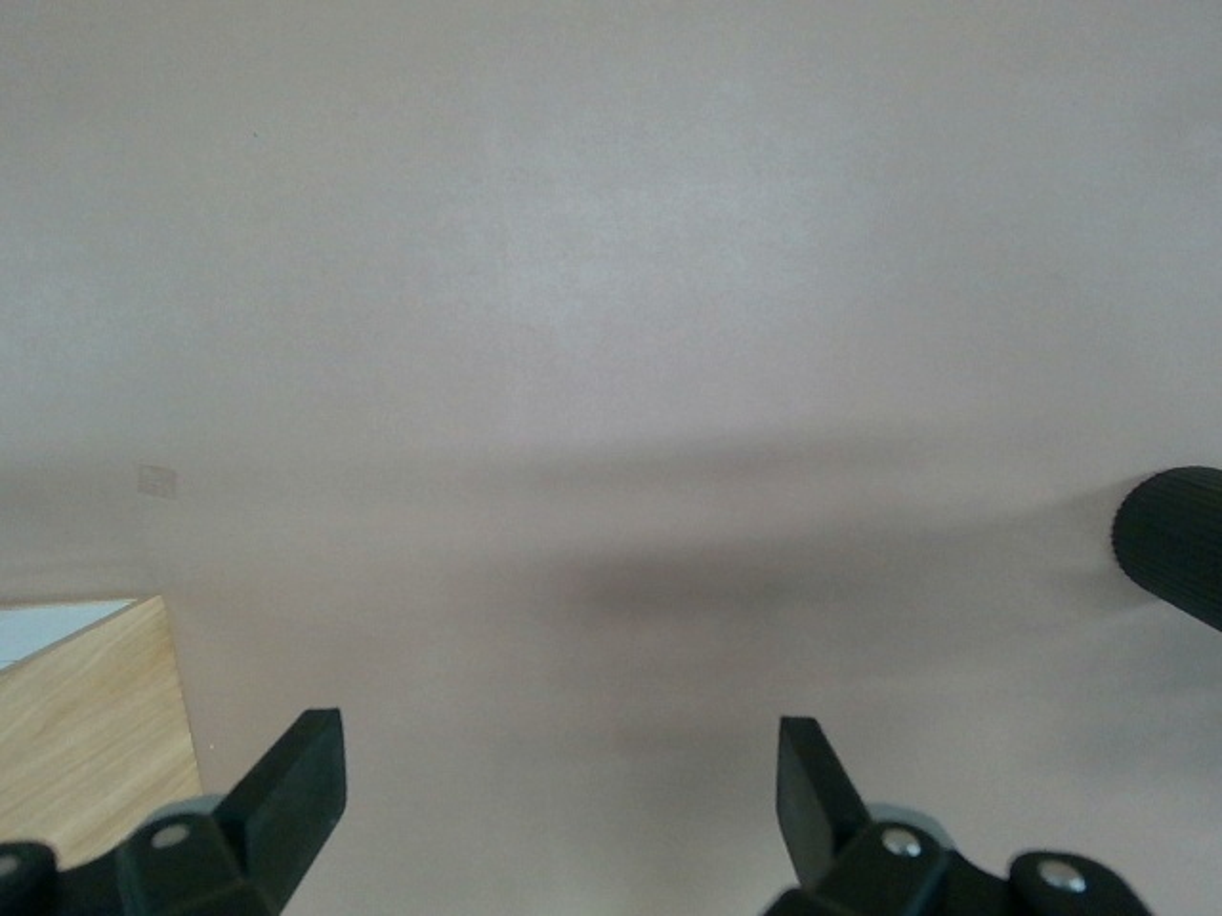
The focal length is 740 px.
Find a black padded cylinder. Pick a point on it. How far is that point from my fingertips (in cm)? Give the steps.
Where the fingertips would meet: at (567, 729), depth ≈ 16.4 cm
Black padded cylinder: at (1169, 523), depth ≈ 46.2 cm
Forward = object depth − fingertip depth = 46.2 − 16.4 = 29.8 cm
Right of the fingertips ≈ 36.0 cm
Down from the fingertips ≈ -2.0 cm
Distance = √(forward² + right² + down²) = √(29.8² + 36.0² + (-2.0)²) = 46.8 cm
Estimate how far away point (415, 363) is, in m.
0.522
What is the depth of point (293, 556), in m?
0.554
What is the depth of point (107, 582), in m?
0.567
